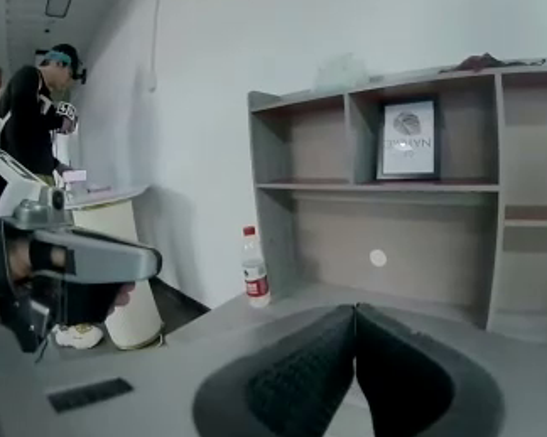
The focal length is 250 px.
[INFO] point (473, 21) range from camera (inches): 13.5
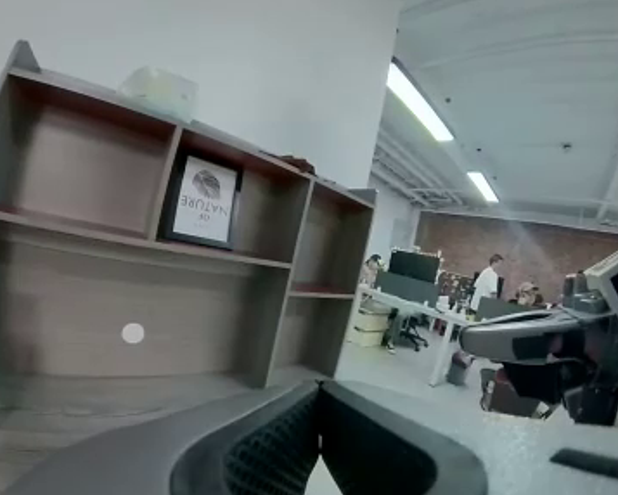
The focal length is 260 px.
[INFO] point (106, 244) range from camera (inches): 17.8
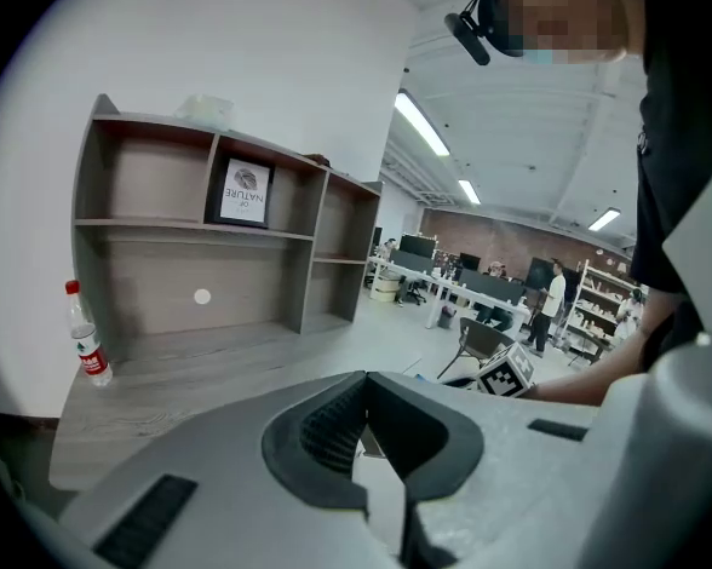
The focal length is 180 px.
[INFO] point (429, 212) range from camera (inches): 190.2
